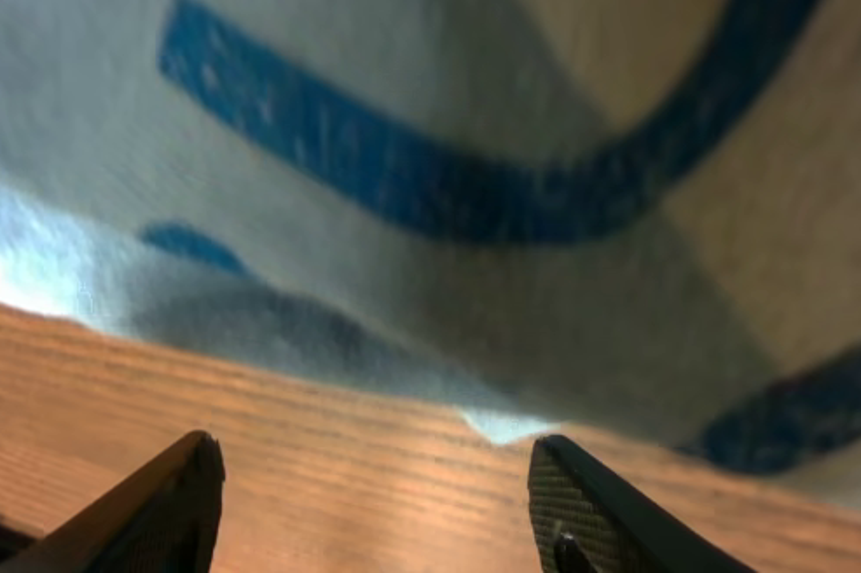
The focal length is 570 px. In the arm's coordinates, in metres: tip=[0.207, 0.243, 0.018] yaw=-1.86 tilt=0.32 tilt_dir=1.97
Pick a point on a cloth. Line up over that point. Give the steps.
Cloth: pixel (521, 177)
Where the gripper would land: (410, 341)
Gap right in the image ≈ 0.017 m
Gap up in the image ≈ 0.038 m
Image right, in the arm's axes = (cos(yaw), sin(yaw)) = (cos(-1.86), sin(-1.86)) = (-0.285, -0.958)
Image up, in the arm's axes = (-sin(yaw), cos(yaw)) = (0.958, -0.285)
Move = gap right · image right + gap up · image up = 0.017 · (-0.285, -0.958) + 0.038 · (0.958, -0.285) = (0.032, -0.027) m
Target = tip + move = (0.207, 0.243) + (0.032, -0.027) = (0.239, 0.216) m
Length of the move = √(0.032² + (-0.027)²) = 0.042 m
Lined up before moving (within 0.02 m)? 0.042 ≥ 0.02, so no
